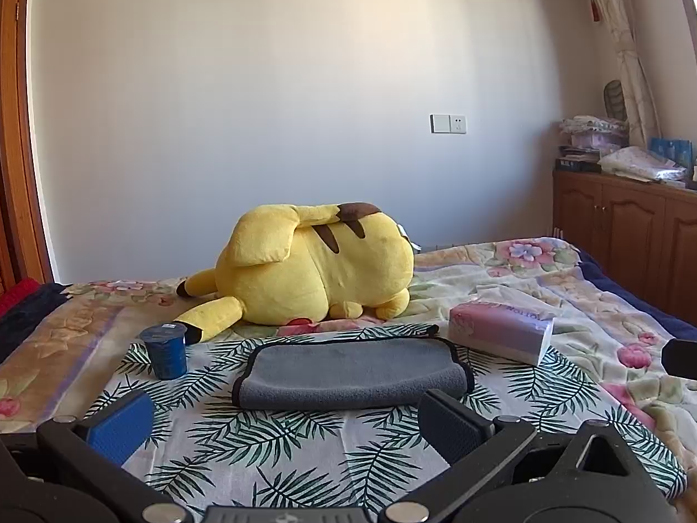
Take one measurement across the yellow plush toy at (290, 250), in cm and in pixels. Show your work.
Actual span ≈ 21.9 cm
Opposite edges: (284, 204), (299, 318)
Apparent span = √((299 - 284)² + (318 - 204)²) = 115 px
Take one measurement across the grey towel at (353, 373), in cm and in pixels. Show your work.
Actual span ≈ 28.8 cm
Opposite edges: (237, 379), (468, 369)
Apparent span = √((468 - 237)² + (379 - 369)²) = 231 px
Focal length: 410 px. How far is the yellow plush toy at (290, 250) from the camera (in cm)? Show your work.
Depth = focal length × actual span / apparent span = 410 × 21.9 / 115 = 78.1 cm
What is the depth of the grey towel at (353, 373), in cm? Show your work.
Depth = focal length × actual span / apparent span = 410 × 28.8 / 231 = 51.1 cm
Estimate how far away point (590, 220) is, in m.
1.46
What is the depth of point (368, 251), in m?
0.77
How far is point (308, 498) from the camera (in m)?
0.35
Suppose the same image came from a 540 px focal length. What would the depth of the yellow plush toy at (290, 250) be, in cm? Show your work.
Depth = focal length × actual span / apparent span = 540 × 21.9 / 115 = 102.8 cm
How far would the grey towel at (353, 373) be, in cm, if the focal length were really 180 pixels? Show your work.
Depth = focal length × actual span / apparent span = 180 × 28.8 / 231 = 22.4 cm
